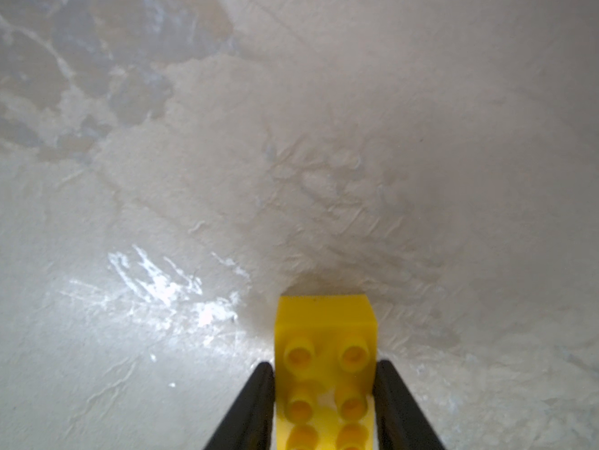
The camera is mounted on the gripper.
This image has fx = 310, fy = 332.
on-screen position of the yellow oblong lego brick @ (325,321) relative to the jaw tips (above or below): Above.
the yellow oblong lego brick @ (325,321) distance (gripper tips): 2.0 centimetres.
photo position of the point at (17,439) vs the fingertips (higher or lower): Lower.
